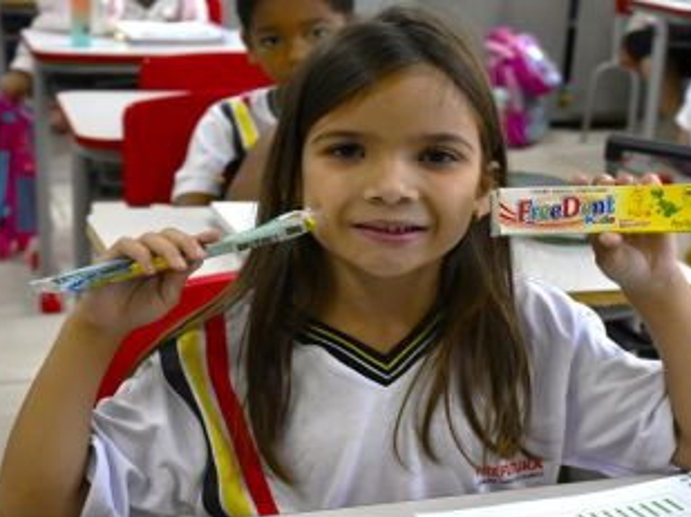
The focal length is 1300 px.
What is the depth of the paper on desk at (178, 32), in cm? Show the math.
Edge pixels: (116, 31), (226, 33)
Actual size ≈ 30.3 cm
Size in pixels = √((226 − 116)² + (33 − 31)²) = 110 px
Depth = focal length × actual size / size in pixels = 1300 × 30.3 / 110 = 358.1 cm
